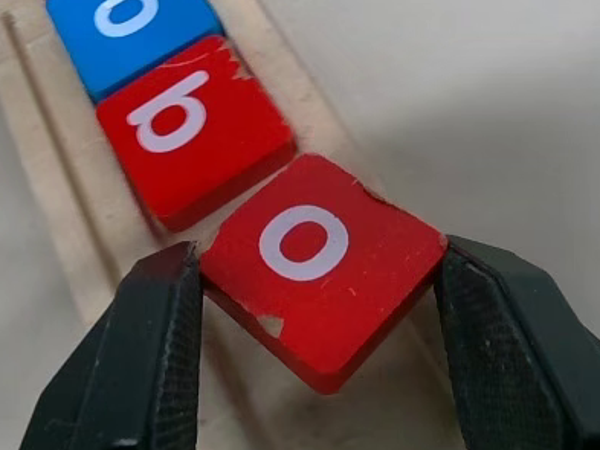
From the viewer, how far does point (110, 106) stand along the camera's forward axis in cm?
12.0

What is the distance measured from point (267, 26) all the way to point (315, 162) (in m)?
0.044

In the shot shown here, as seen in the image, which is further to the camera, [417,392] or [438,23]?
[438,23]

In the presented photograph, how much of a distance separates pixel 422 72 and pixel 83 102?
0.076 metres

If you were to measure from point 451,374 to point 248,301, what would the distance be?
1.36 inches

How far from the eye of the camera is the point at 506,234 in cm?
11.9

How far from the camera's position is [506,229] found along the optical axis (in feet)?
0.392

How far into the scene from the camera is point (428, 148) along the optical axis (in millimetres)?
128

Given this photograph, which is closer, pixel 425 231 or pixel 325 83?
pixel 425 231

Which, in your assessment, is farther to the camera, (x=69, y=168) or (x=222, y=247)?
(x=69, y=168)

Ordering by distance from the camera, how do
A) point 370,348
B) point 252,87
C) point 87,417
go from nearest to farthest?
point 87,417 → point 370,348 → point 252,87

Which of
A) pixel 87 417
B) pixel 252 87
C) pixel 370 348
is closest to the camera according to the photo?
pixel 87 417

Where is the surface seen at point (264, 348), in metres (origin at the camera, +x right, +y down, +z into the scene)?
(-0.006, 0.020, 0.100)

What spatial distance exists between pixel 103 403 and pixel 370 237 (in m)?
0.053

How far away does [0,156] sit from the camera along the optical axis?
136 millimetres

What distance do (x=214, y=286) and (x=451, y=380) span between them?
4.1cm

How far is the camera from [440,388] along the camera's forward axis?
0.105 meters

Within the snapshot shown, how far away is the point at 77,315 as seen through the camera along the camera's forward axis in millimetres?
120

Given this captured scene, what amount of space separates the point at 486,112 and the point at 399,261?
4.8 cm

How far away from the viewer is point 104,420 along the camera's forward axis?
0.207 feet

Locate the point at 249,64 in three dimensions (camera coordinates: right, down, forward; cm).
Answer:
(-1.1, -3.6, 13.3)

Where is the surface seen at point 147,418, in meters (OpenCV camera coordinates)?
(-0.016, 0.020, 0.064)

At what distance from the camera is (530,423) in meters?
0.070
